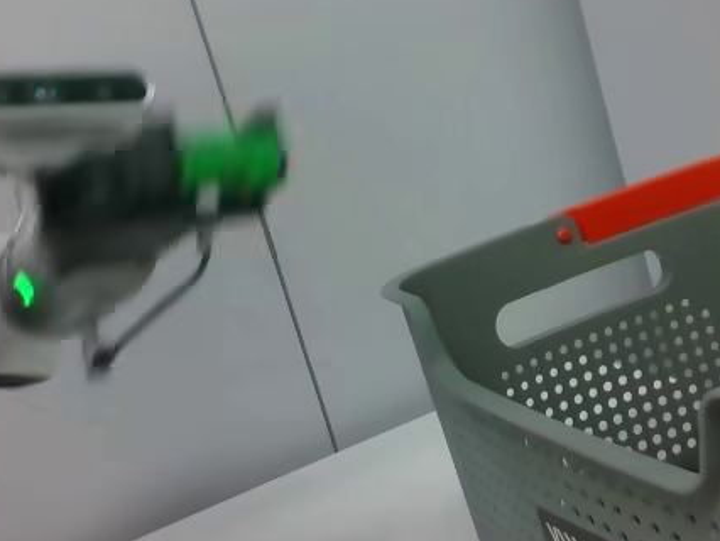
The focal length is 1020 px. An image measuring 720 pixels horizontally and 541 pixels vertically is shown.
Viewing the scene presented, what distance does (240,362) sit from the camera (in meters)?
0.90

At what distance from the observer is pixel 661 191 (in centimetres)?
62.0

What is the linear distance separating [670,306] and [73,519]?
0.52 meters

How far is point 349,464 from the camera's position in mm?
875

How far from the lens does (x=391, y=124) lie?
3.003ft

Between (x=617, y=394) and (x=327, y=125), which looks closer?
(x=617, y=394)

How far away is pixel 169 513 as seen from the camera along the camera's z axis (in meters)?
0.89

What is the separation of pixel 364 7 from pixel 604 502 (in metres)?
0.61

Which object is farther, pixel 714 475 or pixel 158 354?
pixel 158 354

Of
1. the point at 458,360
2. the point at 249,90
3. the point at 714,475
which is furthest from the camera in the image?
the point at 249,90

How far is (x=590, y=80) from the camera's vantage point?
97.3cm

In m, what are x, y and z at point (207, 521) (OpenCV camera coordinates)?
(-0.124, 0.204, 0.841)

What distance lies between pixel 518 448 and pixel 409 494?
14.07 inches

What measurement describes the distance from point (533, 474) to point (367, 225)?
51.5cm

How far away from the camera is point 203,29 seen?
33.26 inches

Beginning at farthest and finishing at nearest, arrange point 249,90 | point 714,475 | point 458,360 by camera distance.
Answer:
point 249,90, point 458,360, point 714,475

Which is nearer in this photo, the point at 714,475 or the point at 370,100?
the point at 714,475

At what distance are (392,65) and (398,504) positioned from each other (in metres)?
0.38

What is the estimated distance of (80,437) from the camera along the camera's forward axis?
85.3 cm

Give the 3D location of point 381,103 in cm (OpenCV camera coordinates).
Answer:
(1.9, -14.9, 90.9)

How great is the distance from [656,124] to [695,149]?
0.05 meters

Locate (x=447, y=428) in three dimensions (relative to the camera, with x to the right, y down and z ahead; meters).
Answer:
(0.044, 0.080, 0.522)

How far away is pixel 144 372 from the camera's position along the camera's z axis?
866 millimetres
